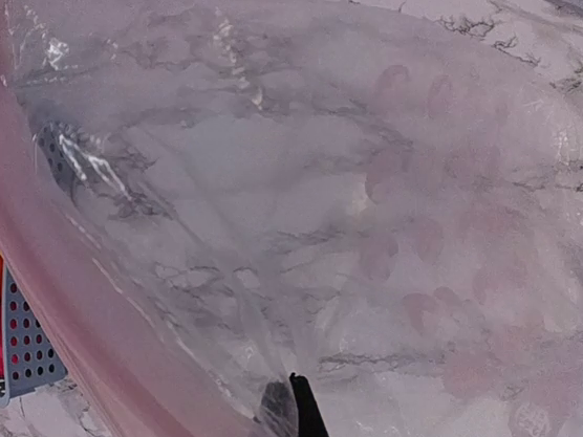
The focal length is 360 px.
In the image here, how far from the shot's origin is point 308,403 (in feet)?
0.263

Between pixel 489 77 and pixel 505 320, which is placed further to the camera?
pixel 489 77

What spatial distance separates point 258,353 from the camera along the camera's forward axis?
26.0 cm

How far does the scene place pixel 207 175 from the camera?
29.6 cm

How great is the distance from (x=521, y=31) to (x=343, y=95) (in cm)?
20.0

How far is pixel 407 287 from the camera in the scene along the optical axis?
0.252 metres

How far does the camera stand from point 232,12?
1.077 ft

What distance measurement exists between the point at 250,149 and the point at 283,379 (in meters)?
0.185

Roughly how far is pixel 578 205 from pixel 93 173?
43.8cm

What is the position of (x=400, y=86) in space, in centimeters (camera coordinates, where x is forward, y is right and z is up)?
(28.2, 9.2, 11.1)

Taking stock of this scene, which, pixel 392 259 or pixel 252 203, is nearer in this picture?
pixel 392 259

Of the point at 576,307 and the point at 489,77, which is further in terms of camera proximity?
the point at 489,77

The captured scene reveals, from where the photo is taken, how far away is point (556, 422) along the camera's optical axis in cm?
20.7

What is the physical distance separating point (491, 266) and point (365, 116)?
15.4 cm

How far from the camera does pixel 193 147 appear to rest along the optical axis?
0.995 feet

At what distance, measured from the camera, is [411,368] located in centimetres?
24.0

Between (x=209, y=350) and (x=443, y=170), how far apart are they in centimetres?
22.9

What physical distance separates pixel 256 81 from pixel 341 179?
11.9 centimetres

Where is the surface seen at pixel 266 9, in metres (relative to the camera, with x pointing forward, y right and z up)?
(0.321, -0.023, 0.209)

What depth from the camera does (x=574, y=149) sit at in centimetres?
24.5

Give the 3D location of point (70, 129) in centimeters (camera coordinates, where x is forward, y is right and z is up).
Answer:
(32.3, -23.1, 9.3)
